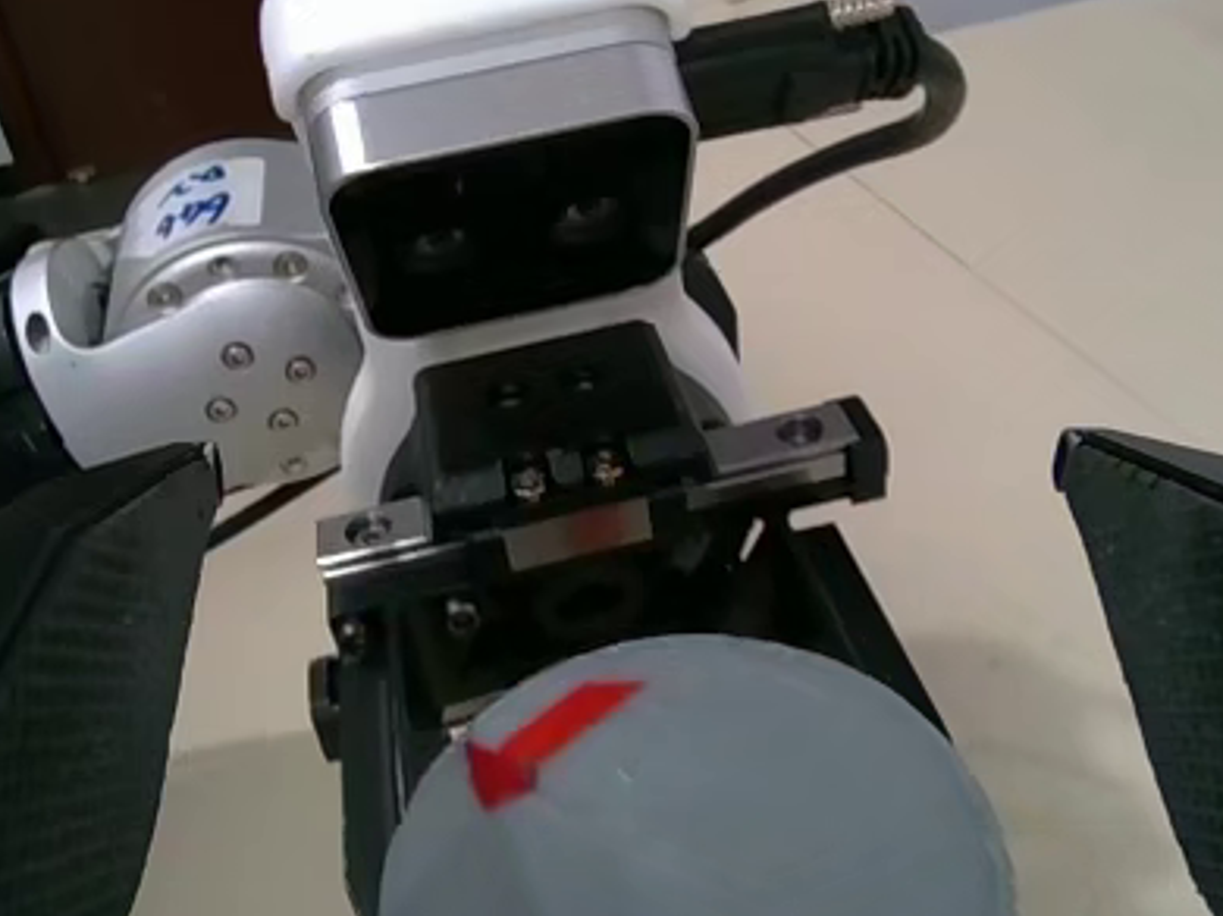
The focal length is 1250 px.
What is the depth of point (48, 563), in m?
0.07
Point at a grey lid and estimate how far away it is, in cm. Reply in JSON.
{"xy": [694, 892], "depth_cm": 9.1}
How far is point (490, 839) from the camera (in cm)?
9.7
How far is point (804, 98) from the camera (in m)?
0.15
